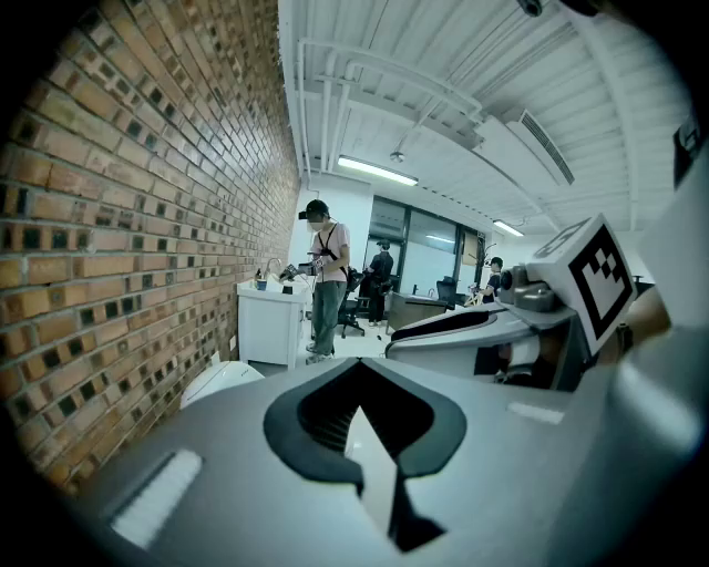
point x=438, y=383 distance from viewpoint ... 2.7 in
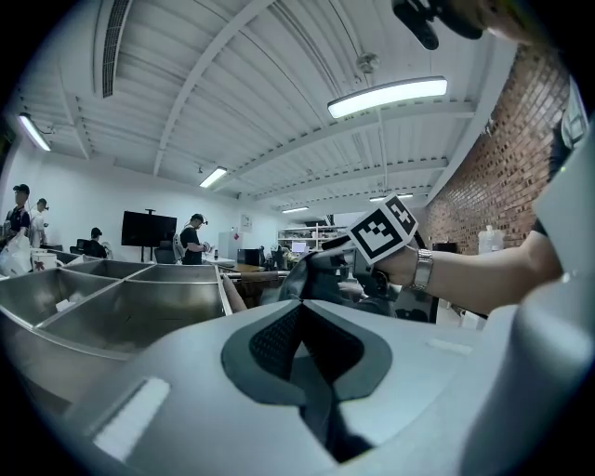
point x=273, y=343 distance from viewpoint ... 2.8 in
